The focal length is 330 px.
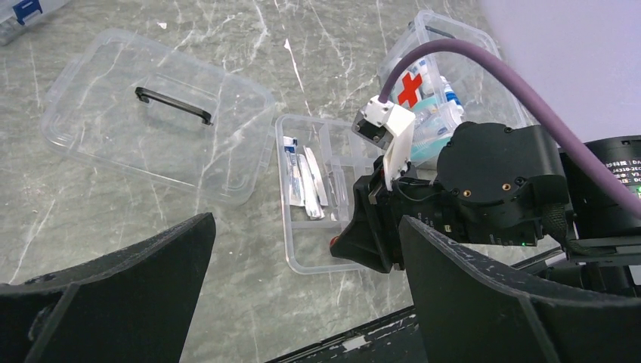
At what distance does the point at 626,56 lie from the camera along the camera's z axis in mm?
644

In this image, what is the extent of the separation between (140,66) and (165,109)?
65 mm

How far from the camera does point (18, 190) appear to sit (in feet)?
0.99

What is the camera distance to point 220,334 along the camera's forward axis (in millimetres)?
325

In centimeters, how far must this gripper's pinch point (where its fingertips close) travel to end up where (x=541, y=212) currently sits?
16.7

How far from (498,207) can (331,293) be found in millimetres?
244

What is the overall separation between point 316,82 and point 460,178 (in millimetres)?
350

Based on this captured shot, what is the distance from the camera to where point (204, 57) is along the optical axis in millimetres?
440

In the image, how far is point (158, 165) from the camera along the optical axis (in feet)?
1.19

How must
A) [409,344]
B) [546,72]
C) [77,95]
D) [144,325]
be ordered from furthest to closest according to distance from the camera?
[546,72]
[409,344]
[77,95]
[144,325]

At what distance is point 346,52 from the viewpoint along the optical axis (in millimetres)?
564

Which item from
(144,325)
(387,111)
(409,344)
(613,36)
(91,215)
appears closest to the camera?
(144,325)

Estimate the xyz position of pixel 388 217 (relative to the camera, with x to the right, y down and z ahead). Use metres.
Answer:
(0.063, 0.030, 0.295)

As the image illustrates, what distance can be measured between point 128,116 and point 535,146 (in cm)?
39.1

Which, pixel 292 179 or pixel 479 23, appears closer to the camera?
pixel 292 179

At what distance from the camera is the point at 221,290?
0.34 metres

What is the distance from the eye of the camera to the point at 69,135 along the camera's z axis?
335mm

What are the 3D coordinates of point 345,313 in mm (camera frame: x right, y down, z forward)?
(30, 154, 387)

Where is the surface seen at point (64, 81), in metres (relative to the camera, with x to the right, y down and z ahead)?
(-0.279, -0.112, 0.353)

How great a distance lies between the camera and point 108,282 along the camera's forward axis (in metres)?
0.08

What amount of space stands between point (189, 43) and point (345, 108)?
0.783 ft

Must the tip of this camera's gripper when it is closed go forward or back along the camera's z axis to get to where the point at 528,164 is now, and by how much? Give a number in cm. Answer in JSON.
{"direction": "forward", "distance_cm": 3.8}

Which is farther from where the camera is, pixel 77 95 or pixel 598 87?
pixel 598 87

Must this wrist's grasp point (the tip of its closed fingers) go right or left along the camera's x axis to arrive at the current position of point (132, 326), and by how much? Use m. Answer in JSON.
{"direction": "left", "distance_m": 0.043}

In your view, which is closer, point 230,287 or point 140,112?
point 230,287

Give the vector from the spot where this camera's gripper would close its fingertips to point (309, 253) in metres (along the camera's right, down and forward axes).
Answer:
(-0.006, 0.068, 0.248)

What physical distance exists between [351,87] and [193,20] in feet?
0.83
